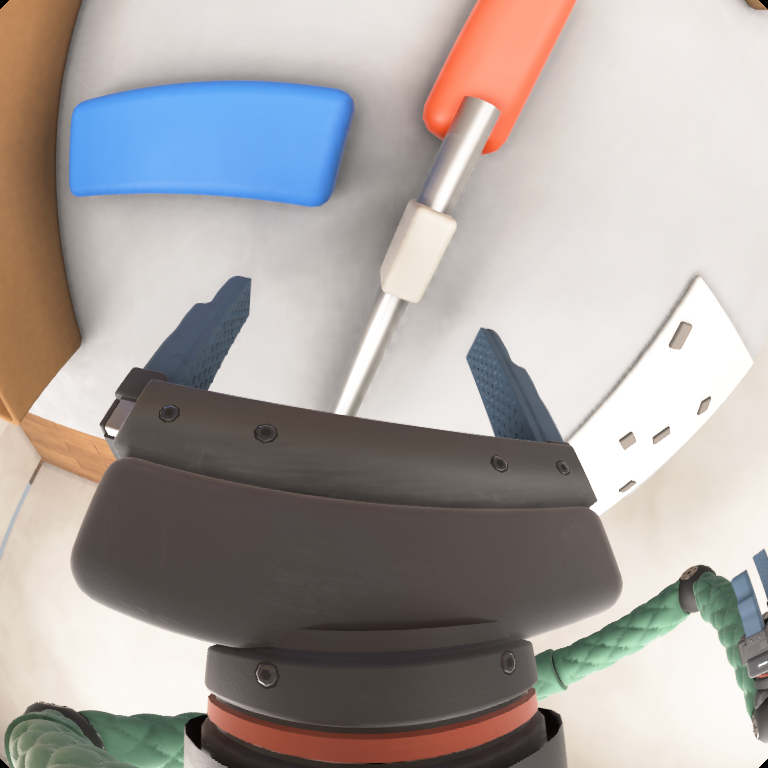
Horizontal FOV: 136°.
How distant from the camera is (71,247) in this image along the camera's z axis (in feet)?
0.420

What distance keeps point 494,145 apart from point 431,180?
3.3 centimetres

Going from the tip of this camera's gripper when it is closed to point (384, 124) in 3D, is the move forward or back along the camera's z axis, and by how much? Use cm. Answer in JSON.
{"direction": "back", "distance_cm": 3.5}

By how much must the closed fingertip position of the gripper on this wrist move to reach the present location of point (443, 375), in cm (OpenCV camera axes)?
(4.8, 2.5, 6.6)

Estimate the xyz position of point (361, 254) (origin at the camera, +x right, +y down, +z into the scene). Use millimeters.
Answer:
(-12, -67, 159)

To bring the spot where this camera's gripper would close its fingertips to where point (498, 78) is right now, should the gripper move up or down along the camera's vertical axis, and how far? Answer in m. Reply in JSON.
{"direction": "up", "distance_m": 0.088}

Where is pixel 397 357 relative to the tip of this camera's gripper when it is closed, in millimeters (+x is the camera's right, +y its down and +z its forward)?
(17, 14, 55)

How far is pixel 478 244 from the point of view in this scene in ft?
0.513

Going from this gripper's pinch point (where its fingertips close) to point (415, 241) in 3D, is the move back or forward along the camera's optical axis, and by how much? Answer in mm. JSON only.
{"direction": "back", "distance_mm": 34}

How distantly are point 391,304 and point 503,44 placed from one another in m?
0.127

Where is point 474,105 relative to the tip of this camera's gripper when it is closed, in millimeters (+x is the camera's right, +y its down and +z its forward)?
(42, -72, -64)

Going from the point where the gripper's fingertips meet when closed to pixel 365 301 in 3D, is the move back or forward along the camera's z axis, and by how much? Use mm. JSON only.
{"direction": "forward", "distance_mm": 28}

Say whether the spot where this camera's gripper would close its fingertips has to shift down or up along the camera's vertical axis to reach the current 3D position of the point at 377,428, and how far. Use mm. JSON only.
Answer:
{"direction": "down", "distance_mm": 40}

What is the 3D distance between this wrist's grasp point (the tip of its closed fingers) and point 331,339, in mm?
50

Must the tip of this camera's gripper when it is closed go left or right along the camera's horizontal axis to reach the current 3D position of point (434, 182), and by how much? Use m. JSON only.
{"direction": "right", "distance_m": 0.028}

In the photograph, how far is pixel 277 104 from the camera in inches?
3.43

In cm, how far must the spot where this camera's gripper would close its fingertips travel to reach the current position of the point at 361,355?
2.0

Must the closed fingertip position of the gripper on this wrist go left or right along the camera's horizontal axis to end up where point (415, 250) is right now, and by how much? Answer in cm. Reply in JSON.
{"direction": "right", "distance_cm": 2.0}

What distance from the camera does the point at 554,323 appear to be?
0.624ft
